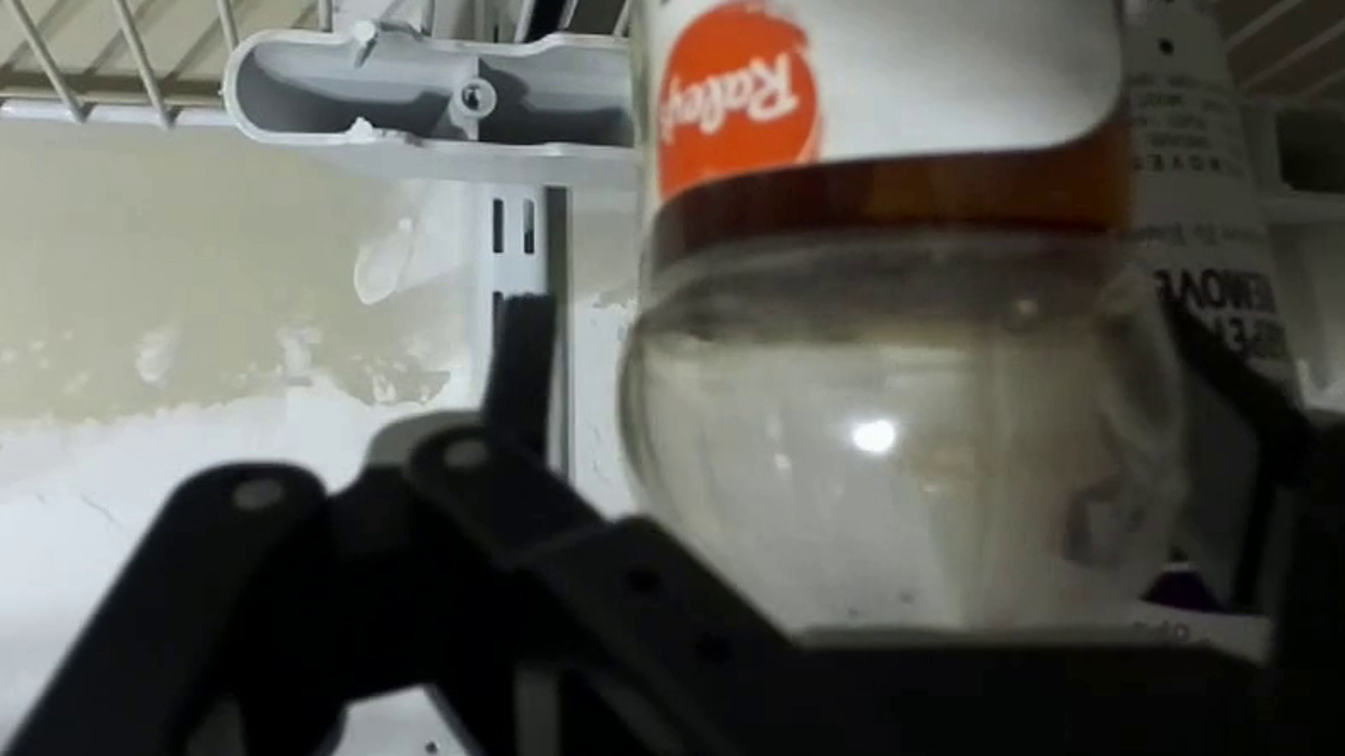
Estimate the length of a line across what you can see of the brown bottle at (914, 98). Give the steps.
True span: about 5.3 cm
Opposite edges: (640, 104), (1120, 95)
Span in the image = sqrt((1120 - 640)^2 + (104 - 95)^2) = 480 px
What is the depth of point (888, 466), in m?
0.125
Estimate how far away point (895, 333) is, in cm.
12.4
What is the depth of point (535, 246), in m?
0.405
